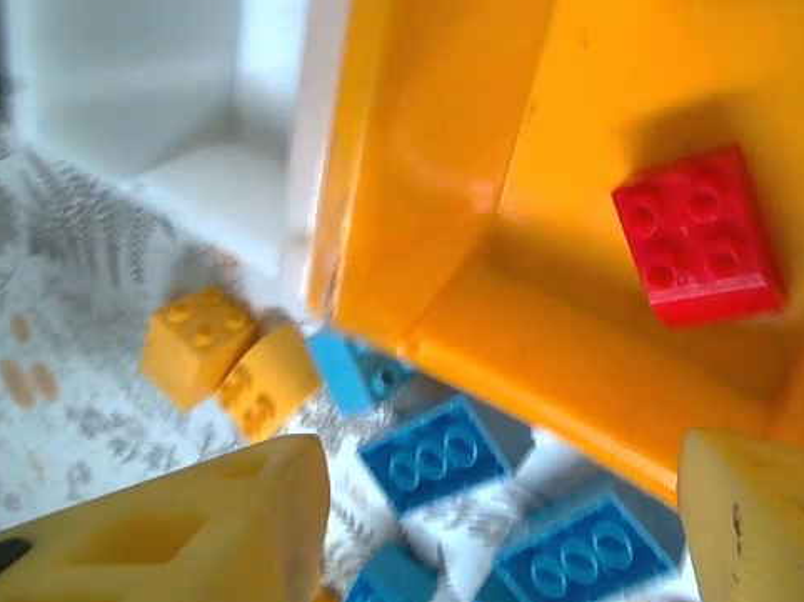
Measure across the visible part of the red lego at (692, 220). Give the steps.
True size ≈ 4.3 cm
Opposite edges: (673, 163), (725, 318)
Apparent size = √((725 − 673)² + (318 − 163)²) = 163 px
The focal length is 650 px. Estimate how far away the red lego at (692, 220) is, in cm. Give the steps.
Depth = focal length × true size / apparent size = 650 × 4.3 / 163 = 17.1 cm
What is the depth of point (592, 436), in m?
0.17
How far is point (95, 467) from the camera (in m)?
0.41
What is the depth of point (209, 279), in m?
0.30
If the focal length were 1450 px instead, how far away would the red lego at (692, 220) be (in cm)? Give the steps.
Depth = focal length × true size / apparent size = 1450 × 4.3 / 163 = 38.3 cm
